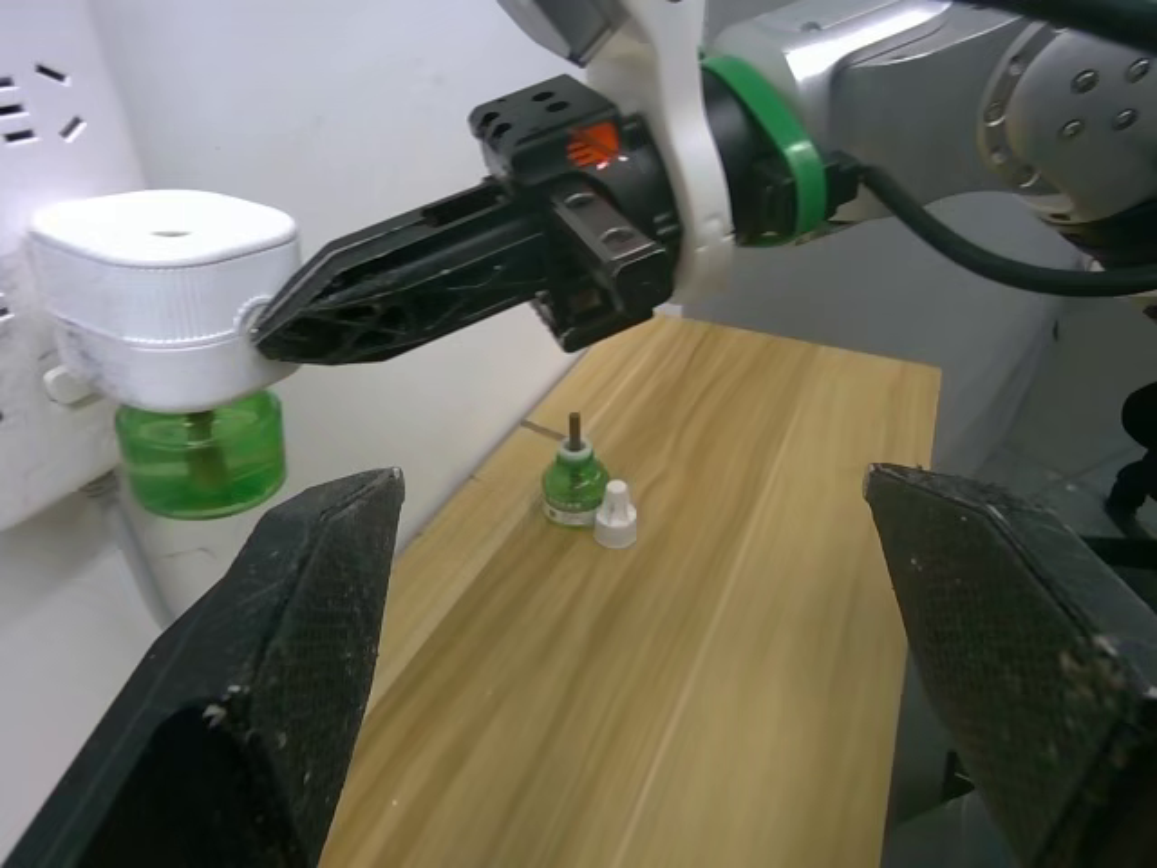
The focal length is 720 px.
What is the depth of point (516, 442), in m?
0.561
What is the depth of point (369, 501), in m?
0.089
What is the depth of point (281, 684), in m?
0.063
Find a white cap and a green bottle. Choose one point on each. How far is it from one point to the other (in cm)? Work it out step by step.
White cap: at (617, 519), depth ≈ 46.6 cm
Green bottle: at (575, 480), depth ≈ 48.2 cm
Offset across the image ≈ 3.7 cm
Depth offset = 48.2 - 46.6 = 1.6 cm
Distance = sqrt(offset across the image^2 + depth offset^2) = sqrt(3.7^2 + 1.6^2) = 4.0 cm
